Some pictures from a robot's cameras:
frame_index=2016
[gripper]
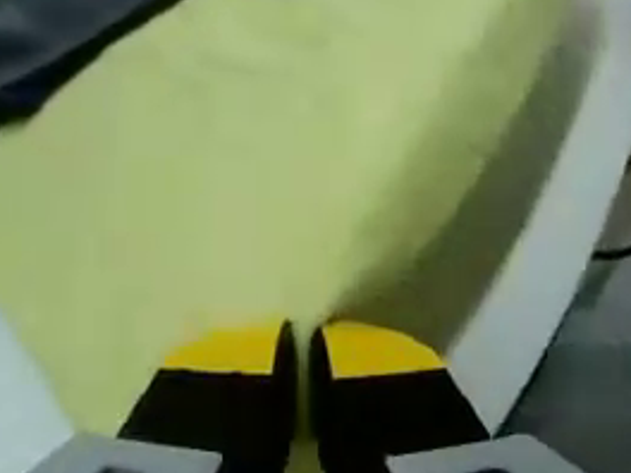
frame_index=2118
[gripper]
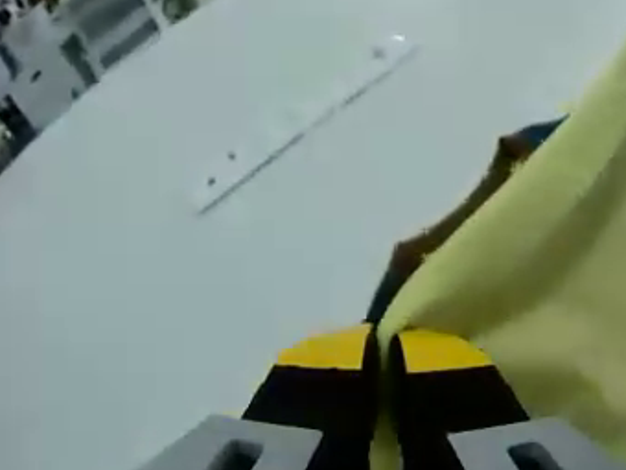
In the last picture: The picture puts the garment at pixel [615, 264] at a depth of 0.167 m.
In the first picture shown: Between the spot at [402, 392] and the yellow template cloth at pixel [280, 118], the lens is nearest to the spot at [402, 392].
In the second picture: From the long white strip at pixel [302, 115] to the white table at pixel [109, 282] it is 0.262 m.
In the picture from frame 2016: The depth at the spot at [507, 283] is 0.198 m.
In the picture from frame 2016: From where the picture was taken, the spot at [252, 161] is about 0.216 m away.
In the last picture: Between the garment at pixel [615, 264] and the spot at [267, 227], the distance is 0.251 m.
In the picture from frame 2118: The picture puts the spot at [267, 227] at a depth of 0.317 m.
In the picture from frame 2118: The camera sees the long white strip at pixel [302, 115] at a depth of 0.382 m.
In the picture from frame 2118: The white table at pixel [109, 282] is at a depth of 0.355 m.
